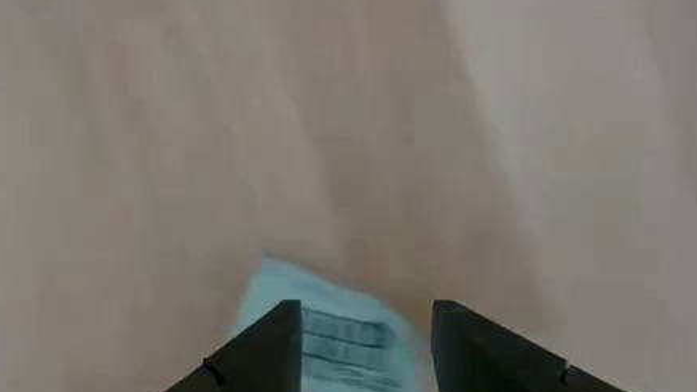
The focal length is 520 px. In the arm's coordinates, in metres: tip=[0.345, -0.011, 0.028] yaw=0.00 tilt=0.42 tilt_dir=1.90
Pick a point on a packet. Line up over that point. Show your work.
Packet: pixel (337, 360)
Where the gripper would land: (370, 301)
Gap right in the picture ≈ -0.009 m
Gap up in the picture ≈ -0.017 m
Picture right, in the arm's axes = (cos(yaw), sin(yaw)) = (cos(0.00), sin(0.00)) = (1.000, 0.000)
Picture up, in the arm's axes = (-sin(yaw), cos(yaw)) = (0.000, 1.000)
Move = gap right * picture right + gap up * picture up = -0.009 * (1.000, 0.000) + (-0.017) * (0.000, 1.000) = (-0.009, -0.017) m
Target = tip + move = (0.345, -0.011) + (-0.009, -0.017) = (0.336, -0.028) m
Distance to move = sqrt((-0.009)^2 + (-0.017)^2) = 0.019 m
Lined up before moving (within 0.02 m)? 0.019 < 0.02, so yes
